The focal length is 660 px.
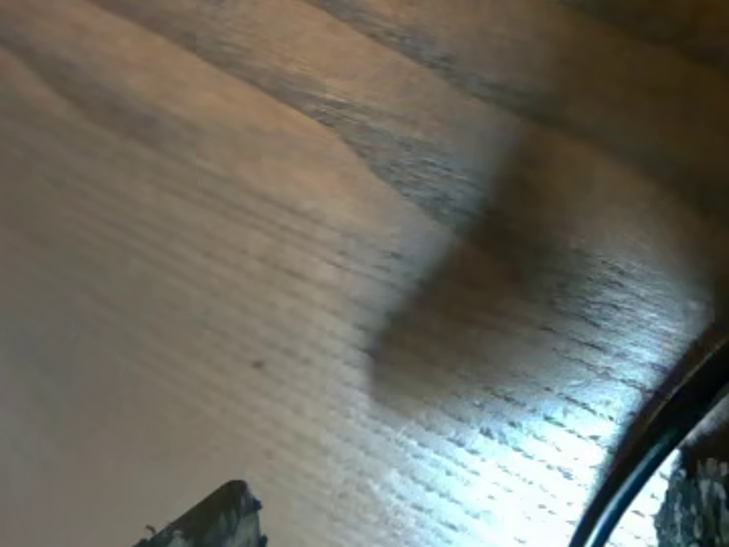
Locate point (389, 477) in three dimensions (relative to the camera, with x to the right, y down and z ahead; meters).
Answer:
(0.005, 0.037, 0.118)

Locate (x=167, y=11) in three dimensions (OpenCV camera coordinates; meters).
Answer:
(-0.031, -0.041, 0.111)

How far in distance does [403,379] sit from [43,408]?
10.2 centimetres

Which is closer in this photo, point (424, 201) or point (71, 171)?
point (424, 201)

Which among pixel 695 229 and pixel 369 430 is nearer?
pixel 695 229

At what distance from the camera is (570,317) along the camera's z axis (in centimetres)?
9.1

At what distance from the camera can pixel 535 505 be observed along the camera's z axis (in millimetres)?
104

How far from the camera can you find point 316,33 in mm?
98

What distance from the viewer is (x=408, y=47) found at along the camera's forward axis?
91mm

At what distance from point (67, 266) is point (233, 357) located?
4.4cm

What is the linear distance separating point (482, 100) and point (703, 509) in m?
0.06

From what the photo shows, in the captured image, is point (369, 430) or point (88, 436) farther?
point (88, 436)

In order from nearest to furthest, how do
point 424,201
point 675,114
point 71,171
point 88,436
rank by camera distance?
point 675,114
point 424,201
point 71,171
point 88,436

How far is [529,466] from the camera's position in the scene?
0.10 metres

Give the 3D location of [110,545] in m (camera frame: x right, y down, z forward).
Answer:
(-0.064, 0.070, 0.173)

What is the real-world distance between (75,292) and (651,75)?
0.395ft

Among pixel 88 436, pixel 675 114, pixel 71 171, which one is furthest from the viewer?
pixel 88 436

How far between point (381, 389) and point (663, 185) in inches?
2.24

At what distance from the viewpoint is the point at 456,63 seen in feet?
0.29

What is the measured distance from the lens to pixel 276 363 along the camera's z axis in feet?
0.40

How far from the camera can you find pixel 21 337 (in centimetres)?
16.2

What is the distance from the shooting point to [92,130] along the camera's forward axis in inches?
5.04

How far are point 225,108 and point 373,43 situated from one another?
0.096 ft
